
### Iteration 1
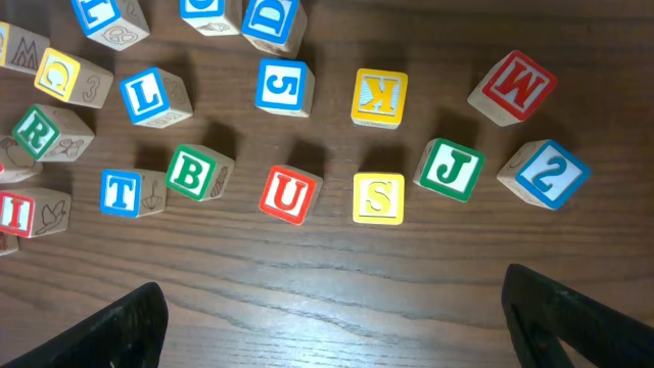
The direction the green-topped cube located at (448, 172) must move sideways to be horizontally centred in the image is left.
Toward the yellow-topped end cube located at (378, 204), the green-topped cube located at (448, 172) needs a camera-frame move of 3.9cm left, 1.9cm down and 0.7cm forward.

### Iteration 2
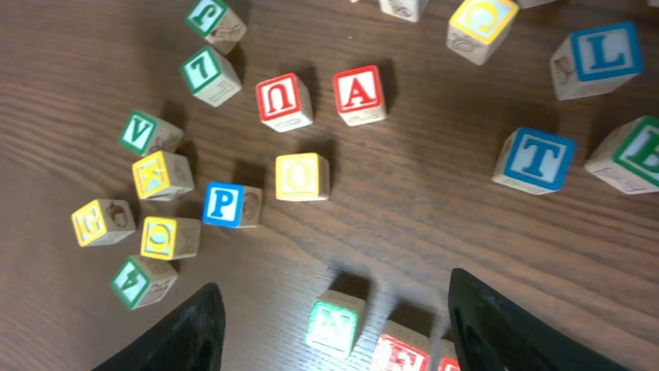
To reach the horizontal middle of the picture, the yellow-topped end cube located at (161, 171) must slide right.
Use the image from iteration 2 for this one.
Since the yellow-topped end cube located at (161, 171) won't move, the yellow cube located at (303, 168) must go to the left in the image to meet it.
